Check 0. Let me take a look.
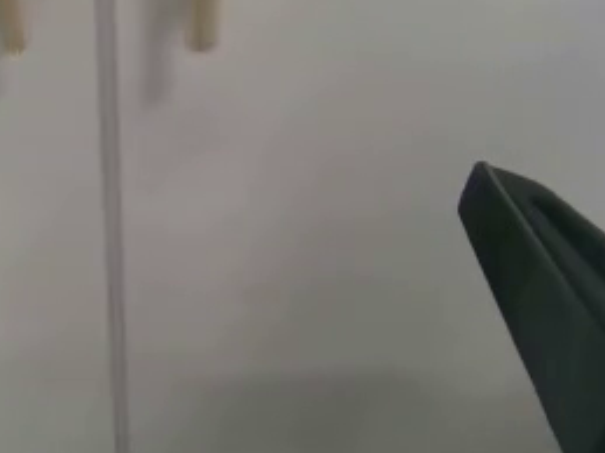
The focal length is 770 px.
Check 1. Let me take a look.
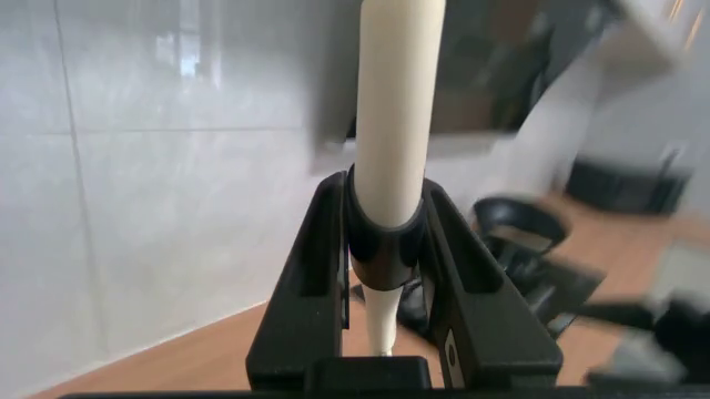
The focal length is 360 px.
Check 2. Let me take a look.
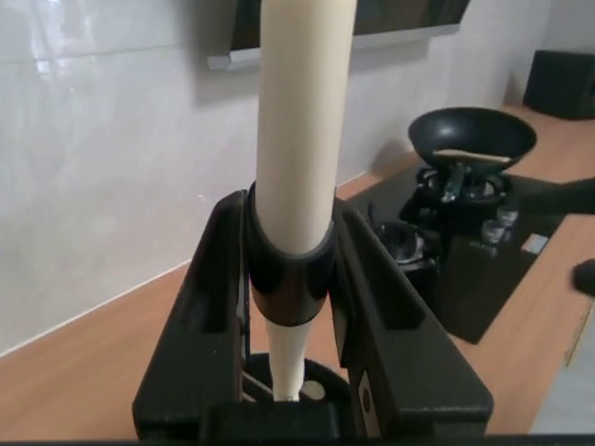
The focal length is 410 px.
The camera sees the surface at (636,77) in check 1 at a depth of 1704 millimeters.
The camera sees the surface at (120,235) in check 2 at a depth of 663 millimeters.
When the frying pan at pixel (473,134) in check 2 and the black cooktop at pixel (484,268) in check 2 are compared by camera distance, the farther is the frying pan.
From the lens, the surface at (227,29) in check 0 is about 335 millimeters away.
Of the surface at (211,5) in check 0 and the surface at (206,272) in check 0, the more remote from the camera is the surface at (206,272) in check 0.
